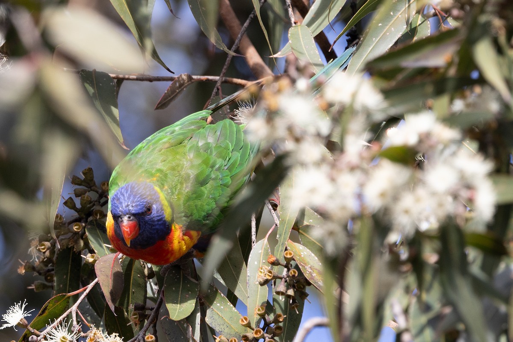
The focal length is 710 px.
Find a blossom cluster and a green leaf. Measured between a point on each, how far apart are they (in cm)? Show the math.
Blossom cluster: pixel (371, 158), depth ~ 39.9 cm
Green leaf: pixel (243, 212), depth ~ 41.6 cm
Gap across the image ~ 7.8 cm
Depth gap = 41.6 - 39.9 = 1.7 cm
Straight-line distance = sqrt(gap across the image**2 + depth gap**2) = sqrt(7.8**2 + 1.7**2) = 8.0 cm
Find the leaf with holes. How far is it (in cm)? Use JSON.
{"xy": [252, 282], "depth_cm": 60.3}
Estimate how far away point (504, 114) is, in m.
0.405
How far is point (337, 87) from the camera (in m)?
0.411
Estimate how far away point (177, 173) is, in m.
0.712
